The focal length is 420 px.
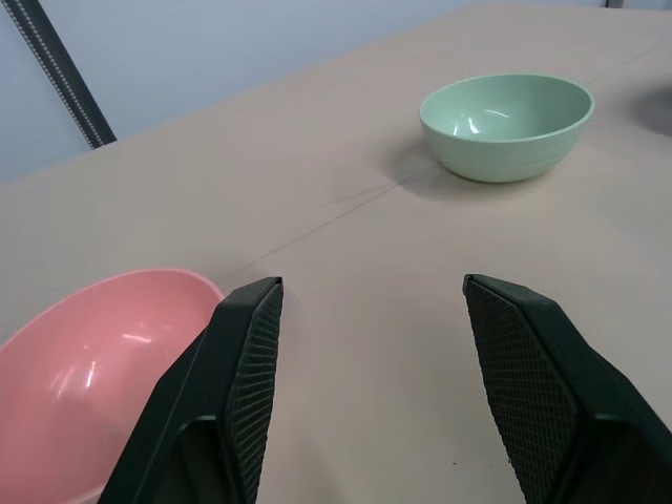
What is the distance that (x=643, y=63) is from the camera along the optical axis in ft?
1.488

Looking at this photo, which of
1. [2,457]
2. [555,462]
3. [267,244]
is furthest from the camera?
[267,244]

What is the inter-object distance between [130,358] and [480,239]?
24.0 cm

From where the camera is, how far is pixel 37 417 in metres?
0.219

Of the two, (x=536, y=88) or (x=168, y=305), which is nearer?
(x=168, y=305)

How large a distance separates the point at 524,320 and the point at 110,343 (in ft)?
0.830

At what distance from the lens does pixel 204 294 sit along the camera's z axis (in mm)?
241

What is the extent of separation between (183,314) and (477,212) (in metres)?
0.218

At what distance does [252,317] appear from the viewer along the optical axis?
0.073 meters

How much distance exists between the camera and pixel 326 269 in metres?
0.294

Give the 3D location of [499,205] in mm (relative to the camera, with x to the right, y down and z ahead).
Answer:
(122, -36, 308)

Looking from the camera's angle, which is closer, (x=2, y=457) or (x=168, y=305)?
(x=2, y=457)

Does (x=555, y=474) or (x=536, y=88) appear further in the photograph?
(x=536, y=88)

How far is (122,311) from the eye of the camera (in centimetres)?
25.6

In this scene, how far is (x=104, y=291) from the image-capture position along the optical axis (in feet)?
0.821

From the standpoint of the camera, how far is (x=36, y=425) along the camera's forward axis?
0.710 feet

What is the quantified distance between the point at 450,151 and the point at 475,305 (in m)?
0.251

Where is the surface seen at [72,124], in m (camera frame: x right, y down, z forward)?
(-0.437, -0.214, 0.677)

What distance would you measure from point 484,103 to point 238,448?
0.395 meters

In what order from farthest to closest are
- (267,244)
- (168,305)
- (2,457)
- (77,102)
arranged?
(77,102), (267,244), (168,305), (2,457)

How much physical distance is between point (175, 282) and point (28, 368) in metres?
0.090

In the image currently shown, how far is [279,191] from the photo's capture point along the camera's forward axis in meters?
0.386

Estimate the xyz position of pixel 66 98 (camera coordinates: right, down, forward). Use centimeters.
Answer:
(-43.2, -24.9, 65.3)
